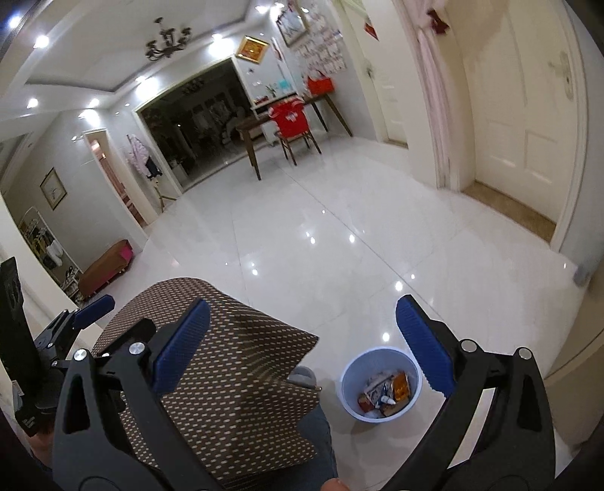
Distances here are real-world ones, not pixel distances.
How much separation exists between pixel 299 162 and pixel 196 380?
2.939 m

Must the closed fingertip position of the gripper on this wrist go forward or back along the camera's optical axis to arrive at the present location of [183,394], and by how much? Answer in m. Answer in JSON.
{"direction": "forward", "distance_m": 0.106}

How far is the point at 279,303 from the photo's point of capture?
50.16 inches

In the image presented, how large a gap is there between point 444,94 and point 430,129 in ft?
0.922

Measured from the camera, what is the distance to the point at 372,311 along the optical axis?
1.030 m

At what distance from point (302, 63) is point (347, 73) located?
1.178 m

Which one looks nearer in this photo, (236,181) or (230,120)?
(236,181)

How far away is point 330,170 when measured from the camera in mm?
2438

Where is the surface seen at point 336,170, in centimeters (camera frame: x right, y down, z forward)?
(33.7, -66.0, 237.7)

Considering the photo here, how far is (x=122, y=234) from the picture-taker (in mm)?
2668

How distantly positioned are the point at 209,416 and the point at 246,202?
2.506 meters

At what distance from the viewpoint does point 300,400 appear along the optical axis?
293 millimetres

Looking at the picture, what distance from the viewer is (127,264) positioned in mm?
2526

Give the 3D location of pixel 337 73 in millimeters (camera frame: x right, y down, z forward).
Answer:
(423, -2034, 2449)

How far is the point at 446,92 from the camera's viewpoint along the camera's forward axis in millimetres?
1015

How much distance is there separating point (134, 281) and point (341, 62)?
3.573 m

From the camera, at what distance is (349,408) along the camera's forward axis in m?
0.511

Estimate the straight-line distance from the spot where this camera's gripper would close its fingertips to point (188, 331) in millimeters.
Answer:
67

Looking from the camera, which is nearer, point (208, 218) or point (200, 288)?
point (200, 288)

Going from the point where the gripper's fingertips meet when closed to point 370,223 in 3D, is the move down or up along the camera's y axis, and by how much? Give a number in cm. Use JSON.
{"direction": "up", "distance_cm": 11.1}

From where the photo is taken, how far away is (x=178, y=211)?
3.441 meters

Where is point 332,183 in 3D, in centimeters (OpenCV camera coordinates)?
(26.6, -47.7, 218.0)

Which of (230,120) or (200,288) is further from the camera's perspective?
(230,120)

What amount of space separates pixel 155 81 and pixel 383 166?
4.303 meters

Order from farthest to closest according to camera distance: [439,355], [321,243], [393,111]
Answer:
[393,111], [321,243], [439,355]

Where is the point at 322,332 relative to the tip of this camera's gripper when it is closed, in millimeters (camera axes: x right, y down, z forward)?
(87, 429, 910)

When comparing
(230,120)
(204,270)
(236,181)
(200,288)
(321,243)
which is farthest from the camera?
(230,120)
